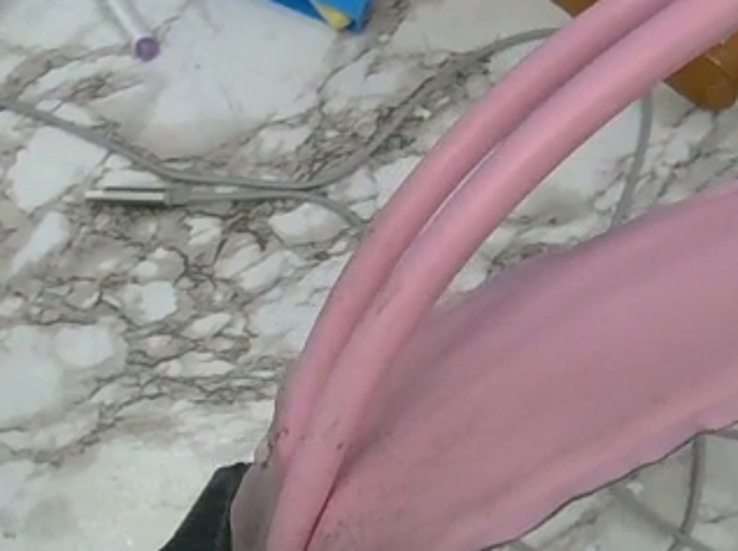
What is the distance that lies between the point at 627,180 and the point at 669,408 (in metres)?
0.417

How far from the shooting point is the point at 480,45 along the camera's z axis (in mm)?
507

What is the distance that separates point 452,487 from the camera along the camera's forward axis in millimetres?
88

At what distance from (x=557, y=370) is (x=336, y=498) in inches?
1.04

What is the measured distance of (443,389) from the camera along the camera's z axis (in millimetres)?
97

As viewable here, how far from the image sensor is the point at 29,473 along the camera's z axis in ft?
1.522

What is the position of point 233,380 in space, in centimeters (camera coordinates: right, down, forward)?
(-7.0, 5.5, 47.0)

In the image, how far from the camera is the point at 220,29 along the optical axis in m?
0.517

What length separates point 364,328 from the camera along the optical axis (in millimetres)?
93

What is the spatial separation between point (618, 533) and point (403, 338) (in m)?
0.389

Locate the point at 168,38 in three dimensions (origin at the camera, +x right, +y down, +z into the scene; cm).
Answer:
(-11.1, -13.0, 51.8)

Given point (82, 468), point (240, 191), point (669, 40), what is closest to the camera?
point (669, 40)

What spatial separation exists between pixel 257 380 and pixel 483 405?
385mm

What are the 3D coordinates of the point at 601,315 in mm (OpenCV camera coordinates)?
(24, 4, 97)

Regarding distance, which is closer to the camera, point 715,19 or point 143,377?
point 715,19

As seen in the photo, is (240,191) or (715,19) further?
(240,191)

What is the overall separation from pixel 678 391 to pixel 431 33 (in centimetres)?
44.5

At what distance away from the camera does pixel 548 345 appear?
9.6cm

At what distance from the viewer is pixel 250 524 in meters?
0.106

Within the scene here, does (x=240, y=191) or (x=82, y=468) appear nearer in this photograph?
(x=82, y=468)

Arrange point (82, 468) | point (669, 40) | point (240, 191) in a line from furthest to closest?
point (240, 191) → point (82, 468) → point (669, 40)

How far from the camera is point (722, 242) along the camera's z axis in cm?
9.9

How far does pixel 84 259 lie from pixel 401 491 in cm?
43.1
